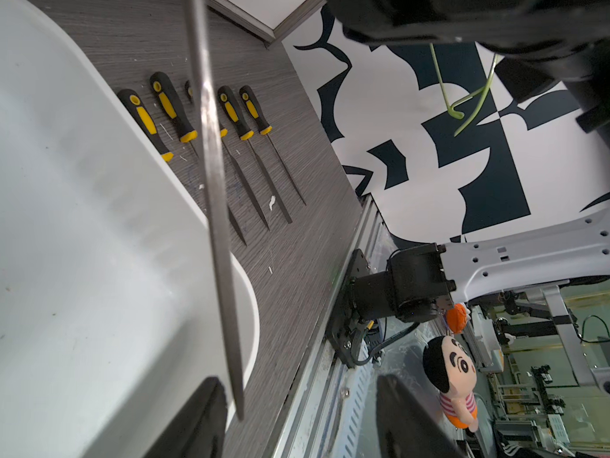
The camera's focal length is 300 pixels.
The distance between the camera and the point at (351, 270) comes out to 51.4cm.
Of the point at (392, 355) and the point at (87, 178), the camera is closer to the point at (87, 178).
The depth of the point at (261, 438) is 26.6cm.
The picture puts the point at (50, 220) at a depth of 17.5cm.
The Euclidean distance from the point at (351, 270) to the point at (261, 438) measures 29.6cm.
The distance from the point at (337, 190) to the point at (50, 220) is 47.9cm.
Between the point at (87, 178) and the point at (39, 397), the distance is 12.2cm.
